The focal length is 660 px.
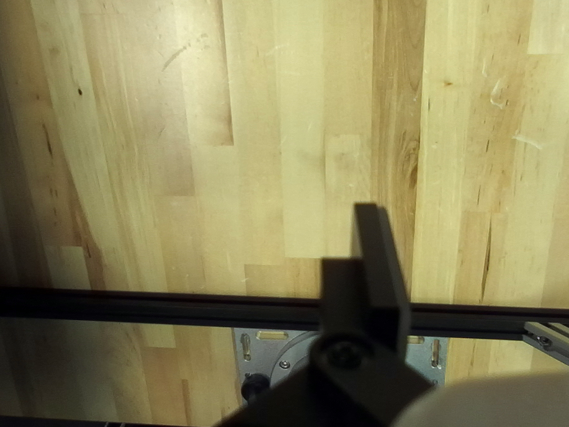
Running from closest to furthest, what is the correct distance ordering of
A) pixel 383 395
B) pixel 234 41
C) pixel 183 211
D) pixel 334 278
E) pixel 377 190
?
pixel 383 395, pixel 334 278, pixel 234 41, pixel 377 190, pixel 183 211

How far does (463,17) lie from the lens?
0.450m

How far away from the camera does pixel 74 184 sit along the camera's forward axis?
1.803ft

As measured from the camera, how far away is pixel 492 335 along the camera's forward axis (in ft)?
1.748

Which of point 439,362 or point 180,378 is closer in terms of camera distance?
point 439,362

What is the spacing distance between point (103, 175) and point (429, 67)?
10.63 inches

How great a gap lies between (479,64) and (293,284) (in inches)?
9.15

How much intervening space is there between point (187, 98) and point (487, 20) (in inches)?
8.76

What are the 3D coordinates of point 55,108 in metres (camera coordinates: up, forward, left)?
(0.082, 0.522, 0.178)

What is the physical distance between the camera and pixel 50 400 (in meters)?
0.663

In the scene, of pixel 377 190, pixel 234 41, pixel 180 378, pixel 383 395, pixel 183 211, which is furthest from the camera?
pixel 180 378

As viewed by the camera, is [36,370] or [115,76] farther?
[36,370]

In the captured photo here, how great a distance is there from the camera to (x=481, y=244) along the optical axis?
0.521 metres

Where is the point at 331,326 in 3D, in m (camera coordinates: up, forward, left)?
(-0.019, 0.113, -0.008)

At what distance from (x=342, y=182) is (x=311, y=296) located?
0.110m

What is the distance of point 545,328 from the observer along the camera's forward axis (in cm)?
51.2

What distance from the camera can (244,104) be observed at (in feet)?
1.637

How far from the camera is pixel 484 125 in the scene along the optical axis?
47.8 centimetres

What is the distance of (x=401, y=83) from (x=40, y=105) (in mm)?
278

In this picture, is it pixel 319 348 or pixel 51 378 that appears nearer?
pixel 319 348

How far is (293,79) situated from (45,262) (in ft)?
0.916

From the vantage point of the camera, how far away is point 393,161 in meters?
0.501

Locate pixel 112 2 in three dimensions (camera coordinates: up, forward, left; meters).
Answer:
(0.151, 0.480, 0.123)
